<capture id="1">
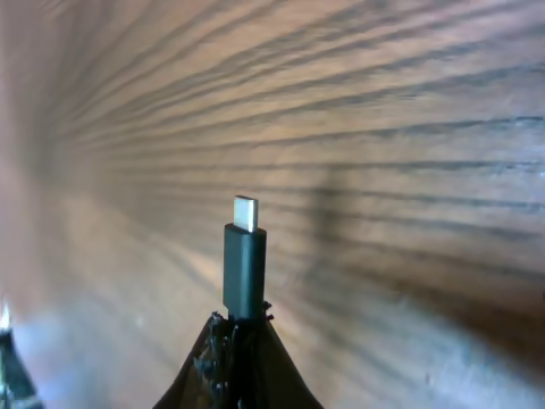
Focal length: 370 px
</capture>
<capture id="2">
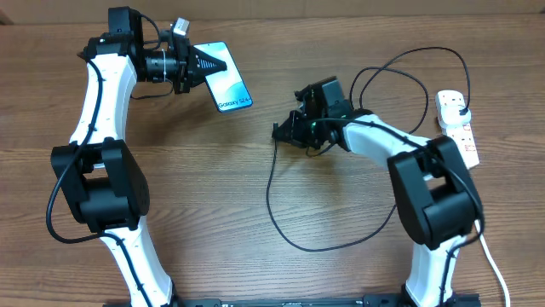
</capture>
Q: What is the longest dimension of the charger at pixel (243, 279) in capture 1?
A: 2.8 cm
